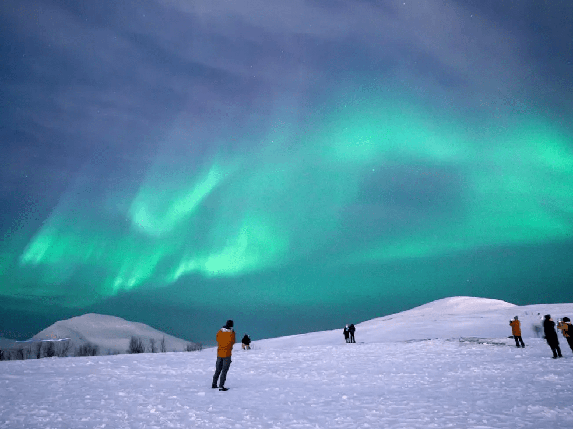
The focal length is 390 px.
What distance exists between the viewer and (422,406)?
10252mm

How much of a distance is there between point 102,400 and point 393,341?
26950mm

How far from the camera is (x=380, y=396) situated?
11820 mm

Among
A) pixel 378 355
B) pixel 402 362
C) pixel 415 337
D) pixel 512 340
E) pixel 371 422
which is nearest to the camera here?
pixel 371 422

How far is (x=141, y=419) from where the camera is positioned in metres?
9.18

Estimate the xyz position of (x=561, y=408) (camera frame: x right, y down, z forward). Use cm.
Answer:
(659, 467, 931)

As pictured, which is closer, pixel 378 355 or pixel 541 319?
pixel 378 355

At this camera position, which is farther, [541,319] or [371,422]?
[541,319]

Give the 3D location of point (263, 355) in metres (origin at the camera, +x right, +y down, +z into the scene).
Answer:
(-1.51, 9.19, 24.72)

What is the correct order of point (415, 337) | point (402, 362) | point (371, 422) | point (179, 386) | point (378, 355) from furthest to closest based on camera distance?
1. point (415, 337)
2. point (378, 355)
3. point (402, 362)
4. point (179, 386)
5. point (371, 422)

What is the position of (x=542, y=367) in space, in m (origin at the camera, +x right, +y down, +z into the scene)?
(10.74, 6.44, 16.29)

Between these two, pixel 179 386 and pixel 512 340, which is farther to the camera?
pixel 512 340

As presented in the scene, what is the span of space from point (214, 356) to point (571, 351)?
2125 cm

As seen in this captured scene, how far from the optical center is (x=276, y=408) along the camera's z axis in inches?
409

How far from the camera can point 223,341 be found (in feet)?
42.4

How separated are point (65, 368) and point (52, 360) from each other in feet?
16.3

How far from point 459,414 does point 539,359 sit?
1285 cm

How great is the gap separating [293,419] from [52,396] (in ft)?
25.2

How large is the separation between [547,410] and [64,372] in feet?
58.2

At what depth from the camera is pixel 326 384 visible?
14.2 metres

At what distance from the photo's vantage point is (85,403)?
35.1 ft

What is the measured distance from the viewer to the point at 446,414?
9298mm

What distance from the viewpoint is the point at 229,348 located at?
1303 centimetres
